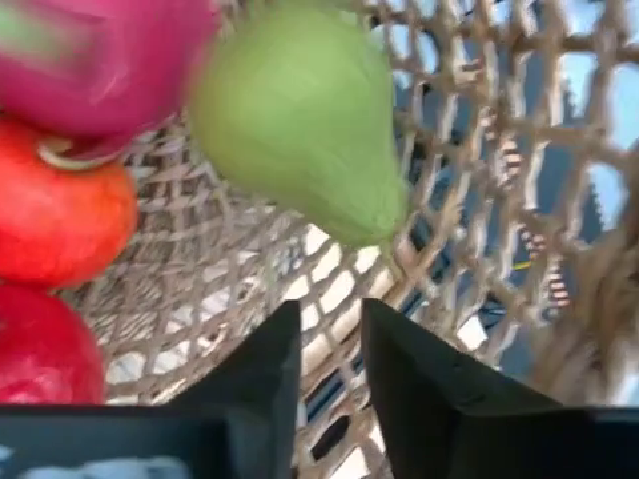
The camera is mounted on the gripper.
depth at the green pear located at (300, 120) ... 138 mm
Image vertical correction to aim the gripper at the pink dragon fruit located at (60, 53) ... up
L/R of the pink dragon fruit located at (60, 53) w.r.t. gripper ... left
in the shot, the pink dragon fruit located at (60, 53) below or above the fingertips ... above
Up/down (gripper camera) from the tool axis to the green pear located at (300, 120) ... up
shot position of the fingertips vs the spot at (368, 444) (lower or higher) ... higher
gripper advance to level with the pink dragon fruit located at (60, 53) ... 53 mm
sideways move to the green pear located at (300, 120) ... 7 mm to the left
